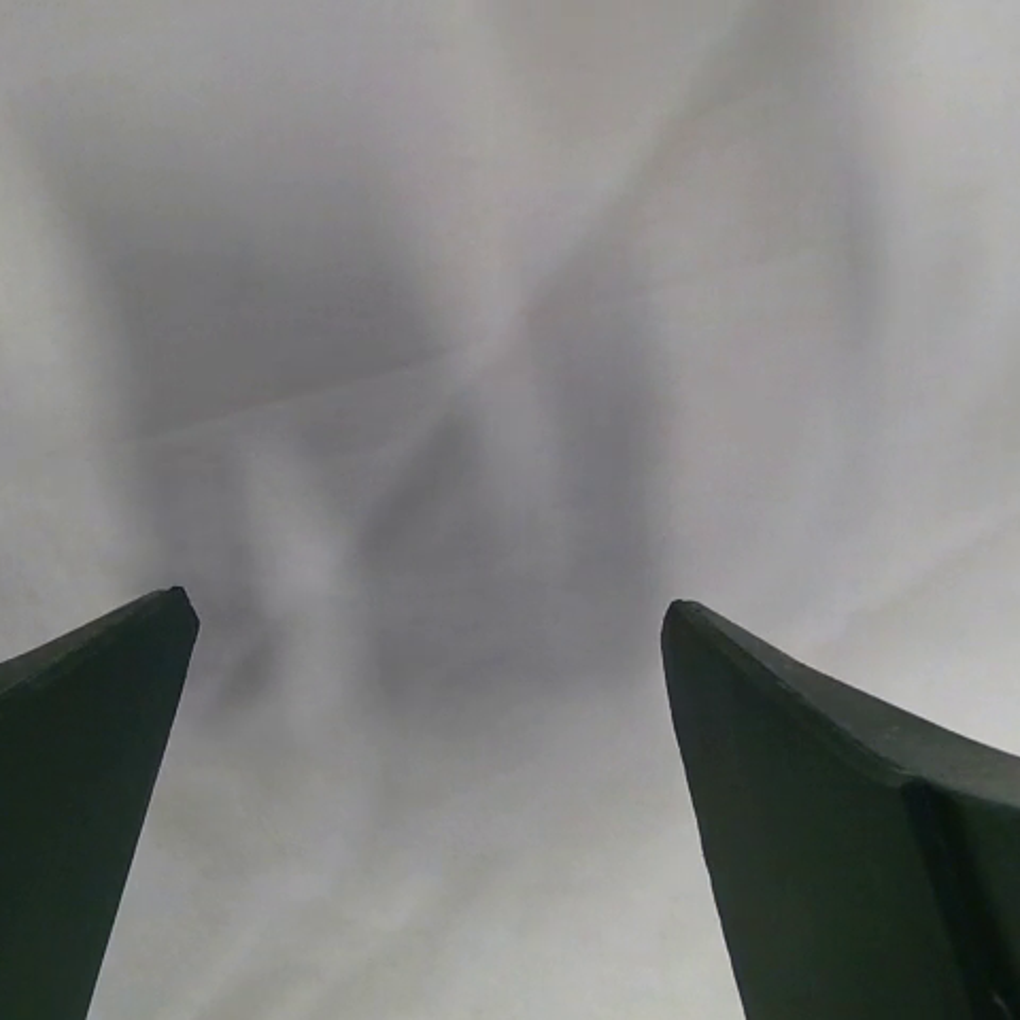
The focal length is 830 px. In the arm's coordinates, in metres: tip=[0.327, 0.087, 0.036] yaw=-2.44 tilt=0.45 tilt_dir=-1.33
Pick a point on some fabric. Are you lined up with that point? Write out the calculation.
Fabric: pixel (447, 334)
Going straight down, the gripper lands at: (399, 536)
Error right in the picture ≈ 0.010 m
Error up in the picture ≈ 0.043 m
Picture right, in the arm's axes = (cos(yaw), sin(yaw)) = (cos(-2.44), sin(-2.44)) = (-0.764, -0.645)
Picture up, in the arm's axes = (-sin(yaw), cos(yaw)) = (0.645, -0.764)
Move = error right × picture right + error up × picture up = 0.010 × (-0.764, -0.645) + 0.043 × (0.645, -0.764) = (0.020, -0.039) m
Target = tip + move = (0.327, 0.087) + (0.020, -0.039) = (0.347, 0.048) m
Distance to move = √(0.020² + (-0.039)²) = 0.044 m
Lined up (within 0.02 m)? 0.044 ≥ 0.02, so no
